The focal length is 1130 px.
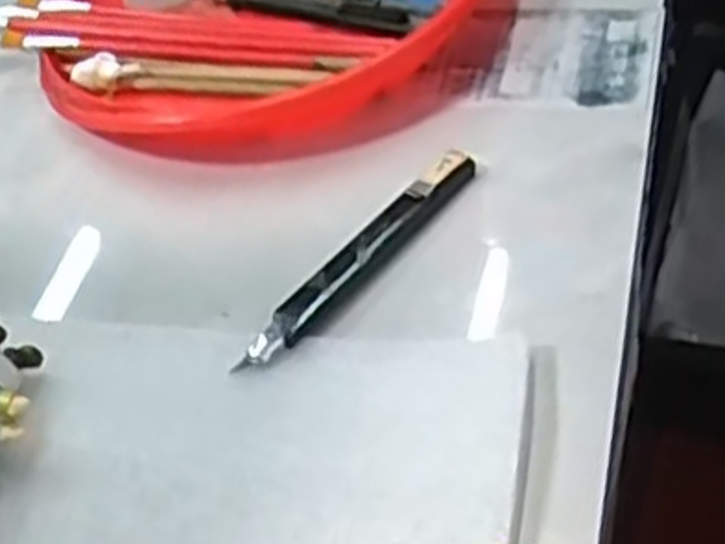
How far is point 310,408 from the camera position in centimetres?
40.2

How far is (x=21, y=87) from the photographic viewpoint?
22.94 inches

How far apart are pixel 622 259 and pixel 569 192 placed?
1.65 inches

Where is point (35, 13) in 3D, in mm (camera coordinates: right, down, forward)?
(-176, -139, 600)

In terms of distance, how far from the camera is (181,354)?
16.98 inches

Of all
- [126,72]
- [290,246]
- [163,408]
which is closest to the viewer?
[163,408]

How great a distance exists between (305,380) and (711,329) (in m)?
0.35

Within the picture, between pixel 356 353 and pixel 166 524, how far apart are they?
94mm

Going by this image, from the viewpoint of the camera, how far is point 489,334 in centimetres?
41.5

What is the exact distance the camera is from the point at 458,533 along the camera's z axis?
0.36 metres

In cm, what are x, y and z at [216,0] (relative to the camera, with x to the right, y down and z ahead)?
(-7.8, -14.4, 60.1)

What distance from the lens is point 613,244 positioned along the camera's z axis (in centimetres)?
45.1

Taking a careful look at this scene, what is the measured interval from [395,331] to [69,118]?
21.9cm

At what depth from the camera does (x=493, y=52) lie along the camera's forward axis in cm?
54.2

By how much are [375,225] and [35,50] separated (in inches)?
9.30

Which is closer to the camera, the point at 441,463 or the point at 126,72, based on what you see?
the point at 441,463

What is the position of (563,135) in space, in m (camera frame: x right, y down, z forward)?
(0.087, -0.059, 0.499)

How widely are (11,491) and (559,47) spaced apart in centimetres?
32.1

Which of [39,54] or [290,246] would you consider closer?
[290,246]

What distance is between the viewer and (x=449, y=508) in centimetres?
36.5

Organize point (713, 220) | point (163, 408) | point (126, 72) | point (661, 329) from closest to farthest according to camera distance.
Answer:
point (163, 408) < point (126, 72) < point (661, 329) < point (713, 220)

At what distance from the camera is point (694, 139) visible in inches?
32.35
